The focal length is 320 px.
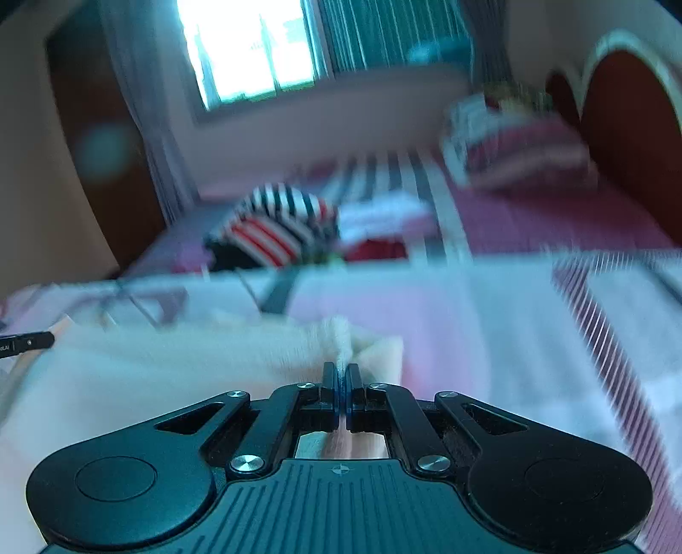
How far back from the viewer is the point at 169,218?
1722mm

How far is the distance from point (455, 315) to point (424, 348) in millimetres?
34

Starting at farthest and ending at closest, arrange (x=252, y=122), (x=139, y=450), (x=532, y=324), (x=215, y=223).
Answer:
(x=252, y=122) → (x=215, y=223) → (x=532, y=324) → (x=139, y=450)

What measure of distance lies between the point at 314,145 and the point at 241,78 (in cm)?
67.1

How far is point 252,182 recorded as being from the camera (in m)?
1.474

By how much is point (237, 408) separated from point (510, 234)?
2.698ft

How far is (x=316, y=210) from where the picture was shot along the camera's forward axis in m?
0.727

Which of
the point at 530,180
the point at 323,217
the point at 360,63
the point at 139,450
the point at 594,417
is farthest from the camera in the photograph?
the point at 360,63

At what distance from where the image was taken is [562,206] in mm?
779

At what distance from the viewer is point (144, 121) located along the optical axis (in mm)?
1354

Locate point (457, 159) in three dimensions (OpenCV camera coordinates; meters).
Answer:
(0.435, -0.512, 1.060)

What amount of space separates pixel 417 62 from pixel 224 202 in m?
1.229

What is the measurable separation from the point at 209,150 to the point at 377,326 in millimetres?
1828

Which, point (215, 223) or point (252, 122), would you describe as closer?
point (215, 223)

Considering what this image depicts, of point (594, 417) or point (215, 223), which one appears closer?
point (594, 417)

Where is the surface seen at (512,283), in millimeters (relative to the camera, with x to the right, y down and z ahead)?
(120, -9, 199)

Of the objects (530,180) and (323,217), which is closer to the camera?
(323,217)

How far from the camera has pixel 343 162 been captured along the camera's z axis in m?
1.499

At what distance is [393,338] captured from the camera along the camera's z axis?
170 millimetres

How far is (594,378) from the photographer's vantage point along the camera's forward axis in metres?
0.126

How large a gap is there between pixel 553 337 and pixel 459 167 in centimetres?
104.8

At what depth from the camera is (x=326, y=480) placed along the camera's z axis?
0.171ft

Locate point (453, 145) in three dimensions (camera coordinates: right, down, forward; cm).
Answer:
(45.3, -60.7, 112.5)
